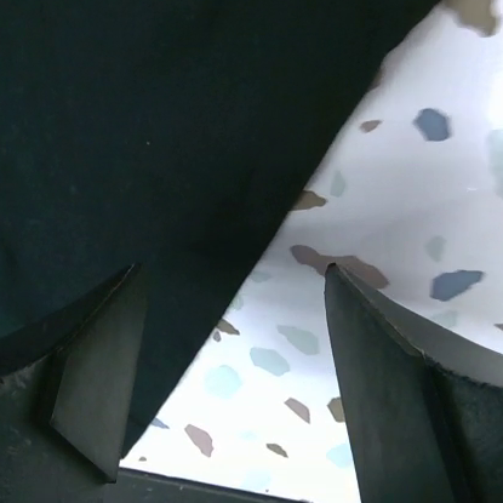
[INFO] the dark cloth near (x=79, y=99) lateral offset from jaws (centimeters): 4.9 to the left
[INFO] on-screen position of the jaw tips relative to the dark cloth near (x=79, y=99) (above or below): below
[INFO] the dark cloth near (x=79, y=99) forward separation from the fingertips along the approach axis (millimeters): 44
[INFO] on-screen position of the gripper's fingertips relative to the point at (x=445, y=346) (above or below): above
